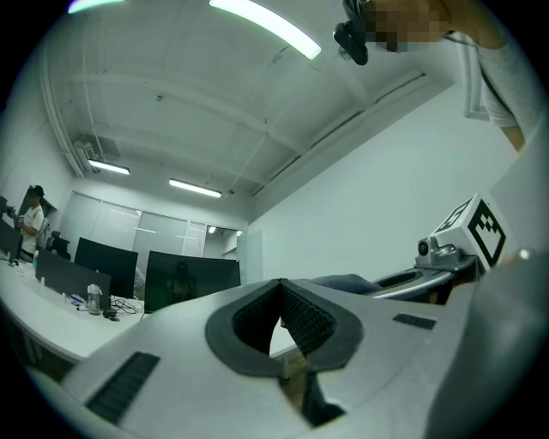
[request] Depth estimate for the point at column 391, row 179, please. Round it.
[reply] From the lens, the point at column 391, row 179 is about 1.1 m away.
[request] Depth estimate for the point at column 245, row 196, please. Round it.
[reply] From the lens, the point at column 245, row 196 is about 4.2 m away.
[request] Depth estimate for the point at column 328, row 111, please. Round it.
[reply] From the lens, the point at column 328, row 111 is about 1.8 m away.
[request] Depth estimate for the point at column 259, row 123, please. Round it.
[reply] From the lens, the point at column 259, row 123 is about 1.9 m away.
